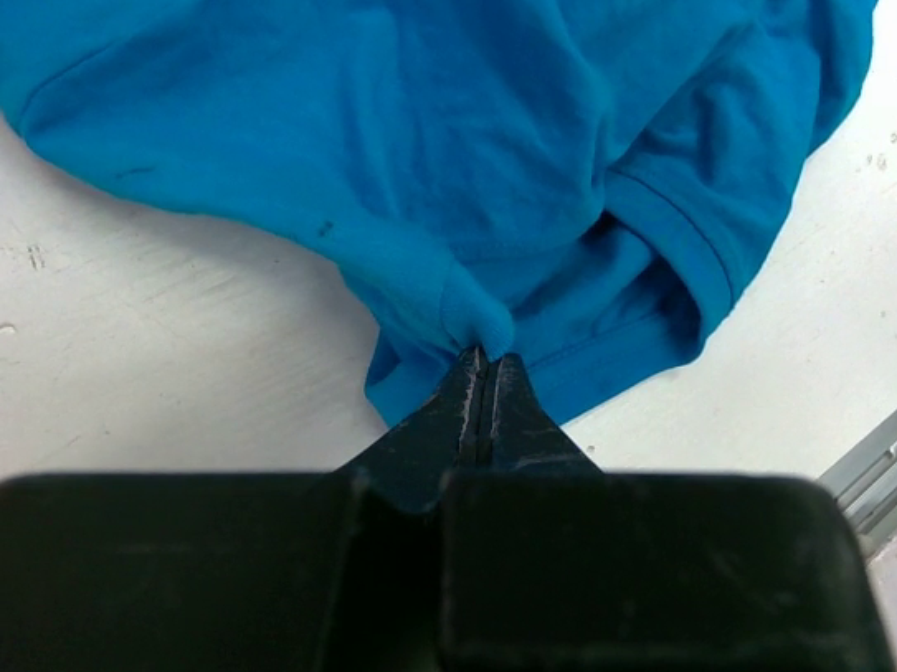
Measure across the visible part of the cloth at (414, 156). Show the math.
Real size ≈ 22.6 cm
Opposite edges: (42, 156), (806, 156)
Size in pixels = 806 - 42 = 764 px
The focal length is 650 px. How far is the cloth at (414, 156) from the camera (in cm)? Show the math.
Depth = focal length * real size / size in pixels = 650 * 22.6 / 764 = 19.2 cm
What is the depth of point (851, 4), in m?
0.225
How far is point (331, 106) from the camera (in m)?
0.176
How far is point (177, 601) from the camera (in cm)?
3.1
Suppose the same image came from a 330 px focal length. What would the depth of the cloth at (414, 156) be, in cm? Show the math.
Depth = focal length * real size / size in pixels = 330 * 22.6 / 764 = 9.8 cm
